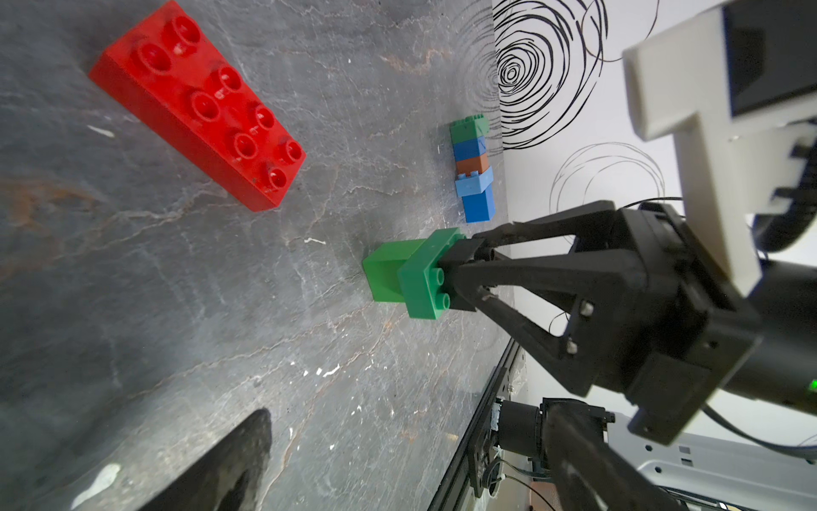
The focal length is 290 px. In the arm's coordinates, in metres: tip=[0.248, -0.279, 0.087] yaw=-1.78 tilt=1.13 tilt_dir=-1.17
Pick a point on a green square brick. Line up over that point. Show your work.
Green square brick: at (418, 274)
Spot straight below the gripper: (260, 379)
Error right in the image ≈ 0.059 m
Error up in the image ≈ 0.046 m
Image right, in the arm's axes = (cos(yaw), sin(yaw)) = (cos(-1.78), sin(-1.78)) = (-0.208, -0.978)
Image up, in the arm's axes = (-sin(yaw), cos(yaw)) = (0.978, -0.208)
Move = error right · image right + error up · image up = 0.059 · (-0.208, -0.978) + 0.046 · (0.978, -0.208) = (0.033, -0.067) m
New position = tip + move = (0.248, -0.279) + (0.033, -0.067) = (0.281, -0.346) m
Distance to move = √(0.033² + (-0.067)²) = 0.075 m
Lined up before the move (within 0.02 m)? 0.075 ≥ 0.02, so no
